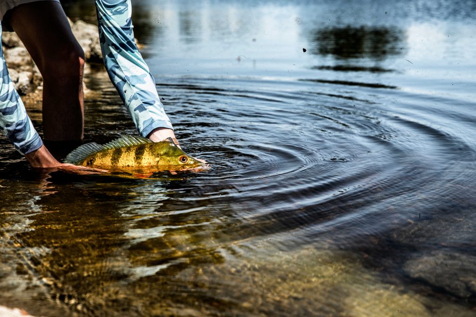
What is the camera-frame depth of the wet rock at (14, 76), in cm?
811.7
